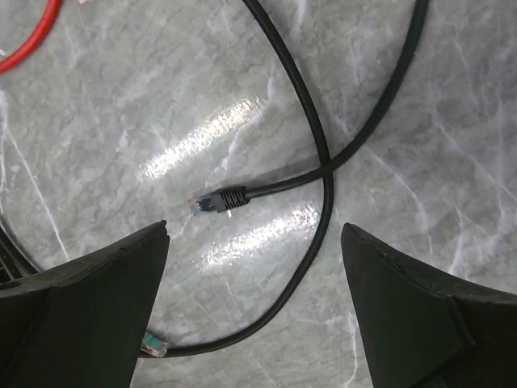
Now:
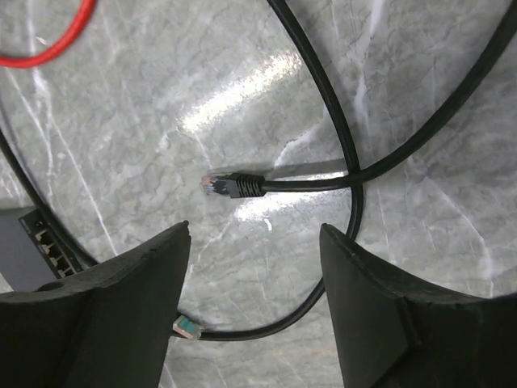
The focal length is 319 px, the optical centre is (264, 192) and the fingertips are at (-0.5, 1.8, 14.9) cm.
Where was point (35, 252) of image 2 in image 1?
out of view
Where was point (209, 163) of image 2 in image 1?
[168, 155]
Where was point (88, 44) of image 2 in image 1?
[49, 51]
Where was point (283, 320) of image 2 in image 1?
[256, 321]
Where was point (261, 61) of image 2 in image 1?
[211, 54]
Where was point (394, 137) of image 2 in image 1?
[329, 109]
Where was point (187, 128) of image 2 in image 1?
[146, 123]
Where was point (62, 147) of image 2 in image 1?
[17, 159]
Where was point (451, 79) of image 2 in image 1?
[367, 56]
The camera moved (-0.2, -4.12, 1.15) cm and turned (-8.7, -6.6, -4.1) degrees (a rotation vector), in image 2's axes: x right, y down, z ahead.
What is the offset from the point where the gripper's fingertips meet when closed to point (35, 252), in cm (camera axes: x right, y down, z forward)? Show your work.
In image 1: out of view, so can't triangulate
Depth ≈ 28.6 cm
Right of the camera ≈ -20.9 cm
Down from the camera ≈ 5.5 cm
Offset = (right, down, depth) - fingertips = (-20.9, 5.5, 28.6) - (-0.5, 1.8, 14.9) = (-20.4, 3.7, 13.7) cm
If I closed now, would that point be between the fingertips? no
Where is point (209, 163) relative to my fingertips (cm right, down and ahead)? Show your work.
In image 1: (168, 155)
Lens distortion: small
Without the rotation = (168, 155) rotated by (8.7, 6.6, 4.1) degrees = (209, 101)
Disparity in y = 101 - 163 = -62 px
Pixels from centre = 101 - 192 = -91 px
Depth = (focal length × move down - pixels from centre × move ahead) / disparity = (319 × (-4.12) - (-91) × 1.15) / (-62) = (-1314.28 - (-104.65)) / (-62) = -1209.63 / (-62) = 19.5 cm
Right of the camera = (x - centre x) × depth / focal length = (209 - 264) × 19.5 / 319 = -3.4 cm
Down from the camera = (y - centre y) × depth / focal length = (163 - 192) × 19.5 / 319 = -1.8 cm
Offset = (right, down, depth) - fingertips = (-3.4, -1.8, 19.5) - (-0.5, 1.8, 14.9) = (-2.9, -3.6, 4.6) cm
If I closed now, would that point be between the fingertips? no
